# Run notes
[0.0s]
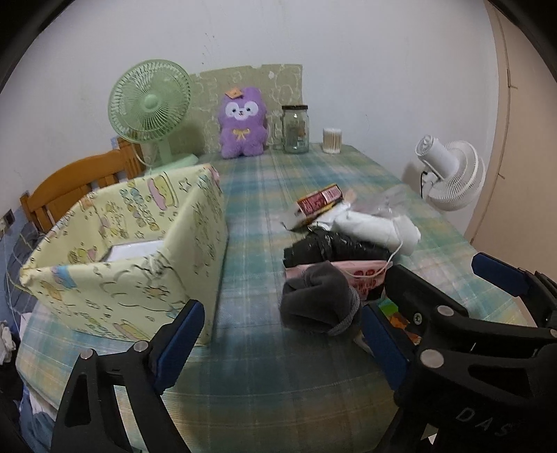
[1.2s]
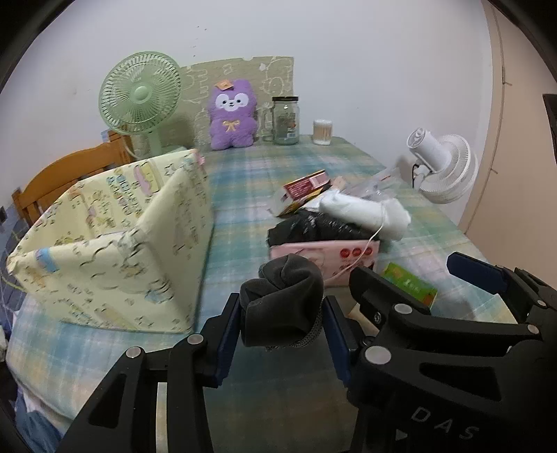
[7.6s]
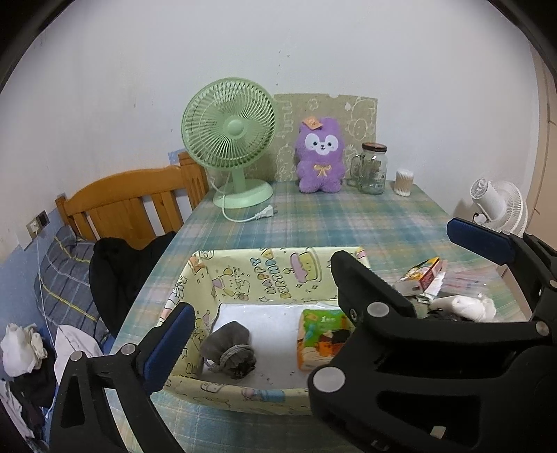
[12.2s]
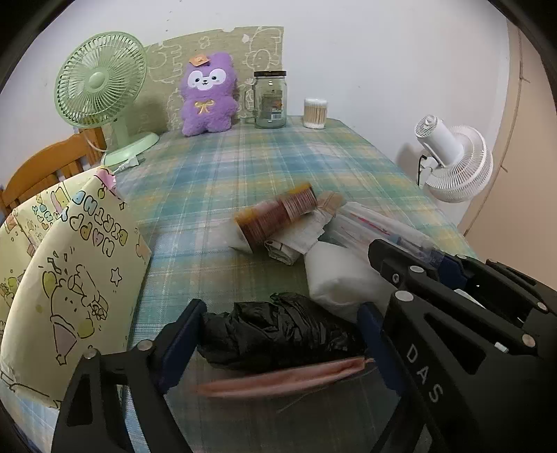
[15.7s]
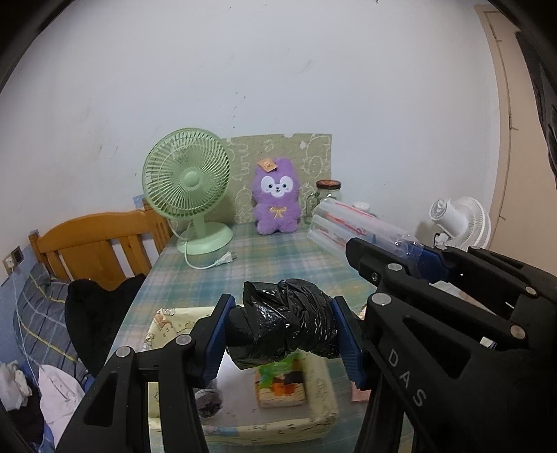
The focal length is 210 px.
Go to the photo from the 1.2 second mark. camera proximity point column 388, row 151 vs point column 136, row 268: point column 136, row 268
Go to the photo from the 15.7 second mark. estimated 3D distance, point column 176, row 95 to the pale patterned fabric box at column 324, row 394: 75.9cm
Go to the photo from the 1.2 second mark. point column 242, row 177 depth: 38.1cm
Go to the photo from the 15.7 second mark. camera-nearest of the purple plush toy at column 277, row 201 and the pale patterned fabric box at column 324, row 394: the pale patterned fabric box
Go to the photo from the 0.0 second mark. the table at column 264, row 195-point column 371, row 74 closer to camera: the table at column 264, row 195
